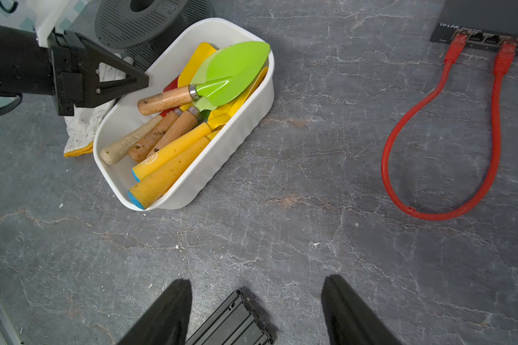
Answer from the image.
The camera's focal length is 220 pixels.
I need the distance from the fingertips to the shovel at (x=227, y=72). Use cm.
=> 24.1 cm
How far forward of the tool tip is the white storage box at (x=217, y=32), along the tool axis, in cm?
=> 29.1 cm
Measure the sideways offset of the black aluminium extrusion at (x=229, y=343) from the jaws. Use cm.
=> left by 2.8 cm
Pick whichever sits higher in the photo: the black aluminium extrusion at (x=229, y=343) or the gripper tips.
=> the gripper tips
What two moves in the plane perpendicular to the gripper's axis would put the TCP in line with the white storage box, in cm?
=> left by 5.8 cm, then up by 11.6 cm
